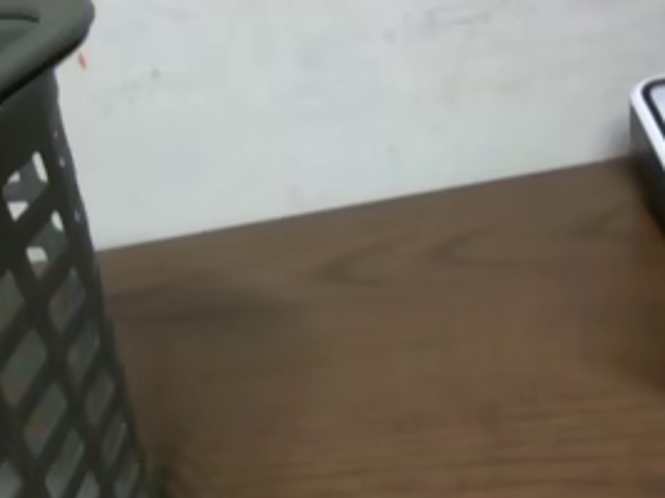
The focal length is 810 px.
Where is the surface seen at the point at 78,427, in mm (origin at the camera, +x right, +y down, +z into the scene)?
(-92, 65, 300)

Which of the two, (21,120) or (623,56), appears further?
(623,56)

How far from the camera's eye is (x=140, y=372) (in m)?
0.56

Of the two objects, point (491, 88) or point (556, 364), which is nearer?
point (556, 364)

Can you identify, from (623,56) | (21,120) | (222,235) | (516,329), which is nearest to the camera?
(21,120)

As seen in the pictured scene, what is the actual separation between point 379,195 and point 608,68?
216 mm

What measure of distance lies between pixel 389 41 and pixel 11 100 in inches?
16.90

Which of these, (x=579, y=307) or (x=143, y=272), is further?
(x=143, y=272)

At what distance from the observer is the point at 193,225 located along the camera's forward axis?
714 mm

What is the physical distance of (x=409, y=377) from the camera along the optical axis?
50.4 centimetres

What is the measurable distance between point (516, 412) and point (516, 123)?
29.2 cm

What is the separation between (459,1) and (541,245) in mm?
198

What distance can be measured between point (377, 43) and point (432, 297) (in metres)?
0.21

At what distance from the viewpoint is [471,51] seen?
0.64m

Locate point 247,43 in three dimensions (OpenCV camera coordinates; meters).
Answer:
(-0.065, -0.161, 0.634)

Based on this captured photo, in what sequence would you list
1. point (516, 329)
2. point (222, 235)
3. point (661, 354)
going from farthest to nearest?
point (222, 235) > point (516, 329) > point (661, 354)

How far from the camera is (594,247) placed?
0.58 meters

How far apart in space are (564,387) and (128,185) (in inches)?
15.97

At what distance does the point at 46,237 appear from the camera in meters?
0.28

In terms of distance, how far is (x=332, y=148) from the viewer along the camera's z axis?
0.68 meters

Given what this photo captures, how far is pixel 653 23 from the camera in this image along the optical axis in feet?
2.05

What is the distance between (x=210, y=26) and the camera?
62.7cm

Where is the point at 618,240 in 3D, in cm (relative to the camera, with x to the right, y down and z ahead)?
(20.9, -0.7, 58.1)
